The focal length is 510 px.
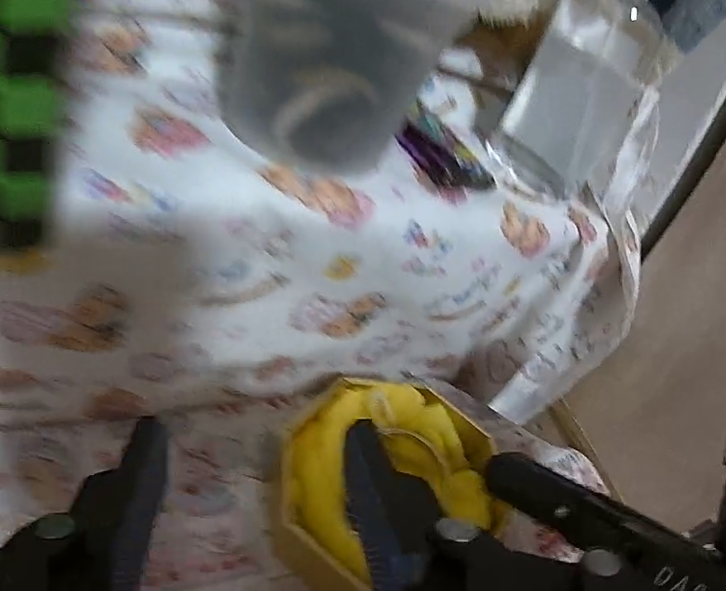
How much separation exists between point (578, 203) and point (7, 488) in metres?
0.375

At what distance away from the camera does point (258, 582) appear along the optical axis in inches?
8.30

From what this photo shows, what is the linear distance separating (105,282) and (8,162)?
7.5cm

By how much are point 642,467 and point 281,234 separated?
14.57 inches

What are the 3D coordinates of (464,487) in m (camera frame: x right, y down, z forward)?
(0.058, 0.101, 0.256)

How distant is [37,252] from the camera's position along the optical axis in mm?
138

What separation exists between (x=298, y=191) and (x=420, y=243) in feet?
0.216

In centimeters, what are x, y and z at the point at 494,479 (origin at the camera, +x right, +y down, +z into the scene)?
(5.6, 7.4, 19.5)

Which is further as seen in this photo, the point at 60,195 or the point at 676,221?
the point at 676,221

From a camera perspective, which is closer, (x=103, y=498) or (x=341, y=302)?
(x=103, y=498)

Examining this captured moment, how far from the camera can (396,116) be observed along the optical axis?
8.02 inches

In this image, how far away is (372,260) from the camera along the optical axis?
0.223 meters

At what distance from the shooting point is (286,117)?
0.184 m

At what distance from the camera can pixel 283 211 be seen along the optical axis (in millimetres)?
183

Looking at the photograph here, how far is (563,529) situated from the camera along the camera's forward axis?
174 millimetres

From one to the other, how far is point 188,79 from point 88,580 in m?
0.224

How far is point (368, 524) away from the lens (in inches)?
3.52

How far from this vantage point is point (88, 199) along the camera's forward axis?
0.460 feet

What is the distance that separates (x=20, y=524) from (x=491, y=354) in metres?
0.327

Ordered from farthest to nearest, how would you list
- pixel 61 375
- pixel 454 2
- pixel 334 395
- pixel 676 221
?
pixel 676 221
pixel 334 395
pixel 61 375
pixel 454 2

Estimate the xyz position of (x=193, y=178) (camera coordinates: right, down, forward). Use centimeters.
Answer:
(-5.7, -4.1, 16.5)

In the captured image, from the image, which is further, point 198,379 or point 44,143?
point 198,379

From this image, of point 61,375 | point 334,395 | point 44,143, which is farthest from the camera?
point 334,395
